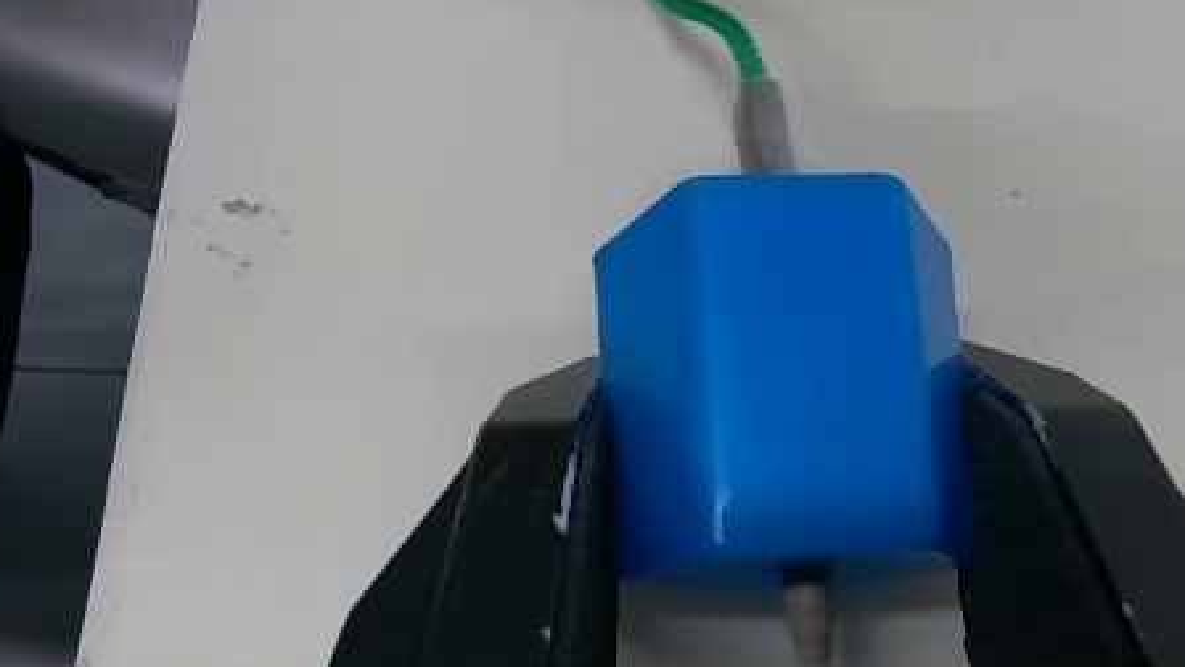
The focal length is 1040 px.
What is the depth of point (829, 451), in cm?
7.7
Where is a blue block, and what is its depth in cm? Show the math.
Position in the image: (781, 393)
Edge pixels: (767, 177), (794, 562)
Apparent span = sqrt((794 - 767)^2 + (562 - 177)^2) = 386 px
True span: about 3.0 cm
Distance from the camera = focal length * true span / apparent span = 1040 * 3.0 / 386 = 8.1 cm
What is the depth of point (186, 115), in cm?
11.7
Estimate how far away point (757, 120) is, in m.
0.11
